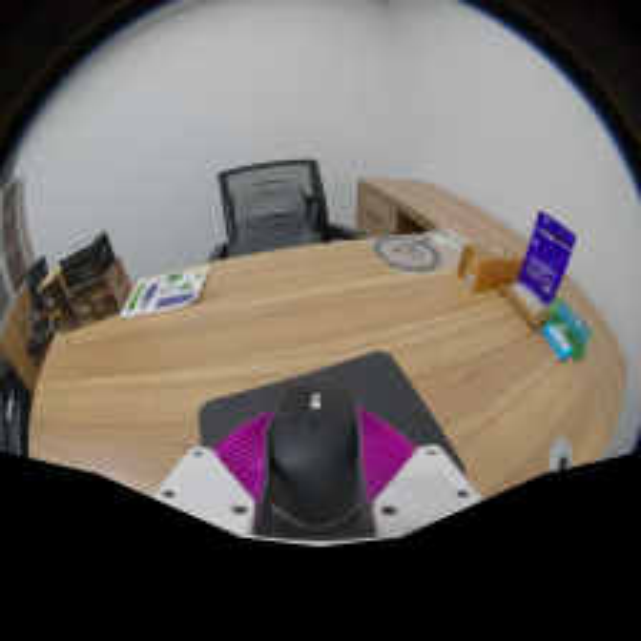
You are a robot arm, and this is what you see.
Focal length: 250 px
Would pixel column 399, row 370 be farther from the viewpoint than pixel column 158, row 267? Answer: No
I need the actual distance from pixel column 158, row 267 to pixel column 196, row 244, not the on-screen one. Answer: 13.7 inches
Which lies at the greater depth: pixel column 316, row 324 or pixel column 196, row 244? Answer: Pixel column 196, row 244
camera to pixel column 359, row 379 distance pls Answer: 11.7 inches
